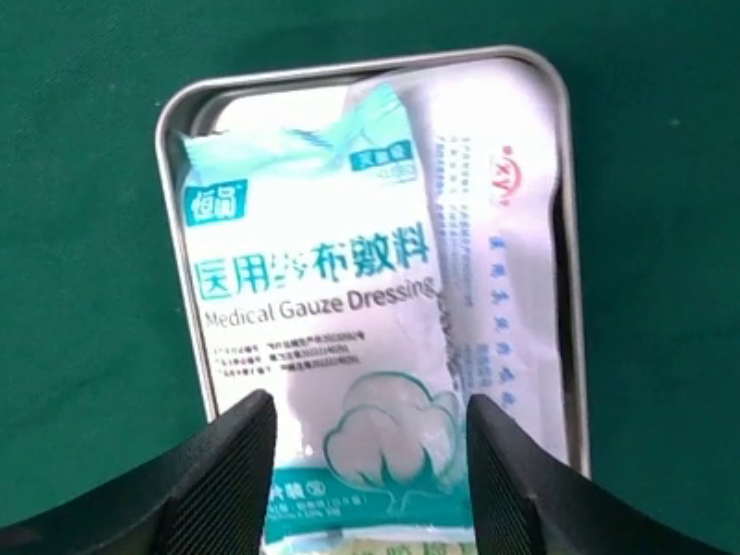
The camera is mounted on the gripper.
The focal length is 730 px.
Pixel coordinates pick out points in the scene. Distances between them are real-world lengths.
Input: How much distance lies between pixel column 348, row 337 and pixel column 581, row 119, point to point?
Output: Best guess: 8.4 cm.
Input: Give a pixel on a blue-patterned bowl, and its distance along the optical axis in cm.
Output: The camera can't see the blue-patterned bowl from here.
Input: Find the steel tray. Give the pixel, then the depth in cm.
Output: column 354, row 73, 18.1 cm
